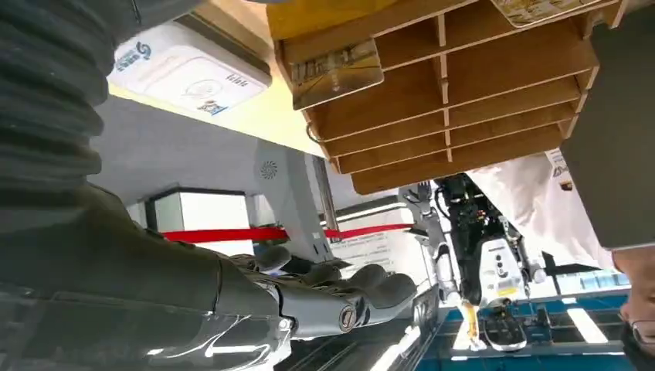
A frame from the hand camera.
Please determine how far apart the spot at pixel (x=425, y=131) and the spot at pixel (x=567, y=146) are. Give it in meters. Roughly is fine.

Best guess: 0.14 meters.

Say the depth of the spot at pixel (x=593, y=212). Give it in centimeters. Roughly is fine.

Somewhere near 29 centimeters.

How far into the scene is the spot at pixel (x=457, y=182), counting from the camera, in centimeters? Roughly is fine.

Roughly 210 centimeters from the viewpoint.

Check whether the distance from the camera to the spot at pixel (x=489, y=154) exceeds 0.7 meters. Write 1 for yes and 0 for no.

0

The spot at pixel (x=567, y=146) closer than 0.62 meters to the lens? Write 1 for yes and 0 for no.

1

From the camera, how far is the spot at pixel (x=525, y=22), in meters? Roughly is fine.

Approximately 0.17 meters.

